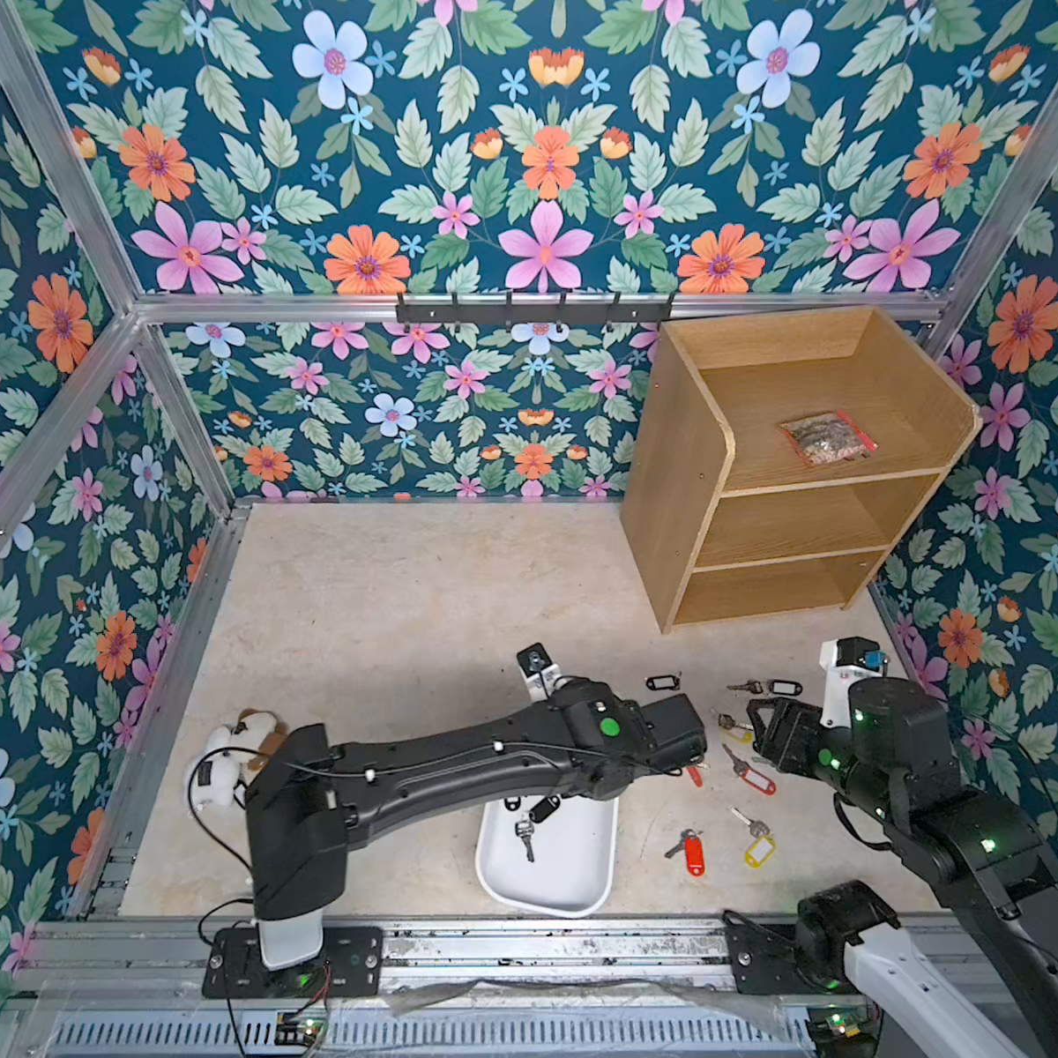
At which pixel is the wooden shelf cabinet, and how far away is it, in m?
(765, 471), 0.818 m
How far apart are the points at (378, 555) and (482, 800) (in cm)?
72.1
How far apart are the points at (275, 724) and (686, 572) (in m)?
0.627
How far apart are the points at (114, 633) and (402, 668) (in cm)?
42.6
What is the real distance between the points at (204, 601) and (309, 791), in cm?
73.5
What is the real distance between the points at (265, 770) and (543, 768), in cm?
20.6
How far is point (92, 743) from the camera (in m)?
0.882
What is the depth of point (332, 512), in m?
1.220
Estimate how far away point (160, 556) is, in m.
1.068
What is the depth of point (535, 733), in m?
0.497
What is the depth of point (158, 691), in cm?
103.8
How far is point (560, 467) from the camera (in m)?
1.212
